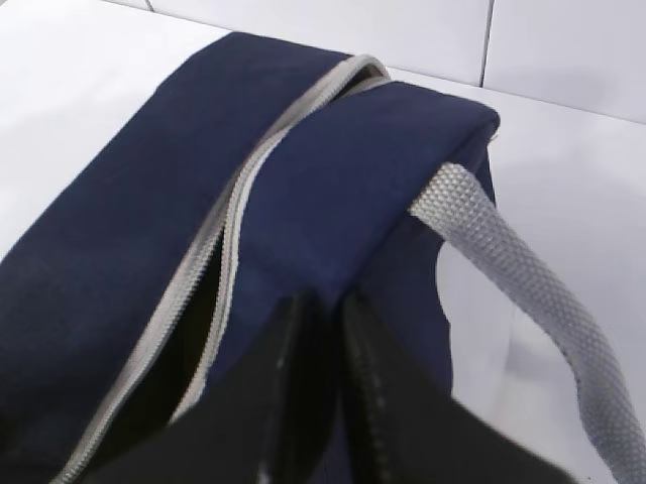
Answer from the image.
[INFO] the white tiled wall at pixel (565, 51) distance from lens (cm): 38.5
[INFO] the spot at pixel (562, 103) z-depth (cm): 42.5
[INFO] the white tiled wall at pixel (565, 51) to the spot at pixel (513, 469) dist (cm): 40.0
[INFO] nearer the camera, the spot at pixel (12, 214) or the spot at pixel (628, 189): spot at pixel (628, 189)
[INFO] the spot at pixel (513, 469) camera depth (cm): 5.7
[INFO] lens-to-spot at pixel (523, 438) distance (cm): 30.1
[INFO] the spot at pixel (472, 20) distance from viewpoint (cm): 40.0
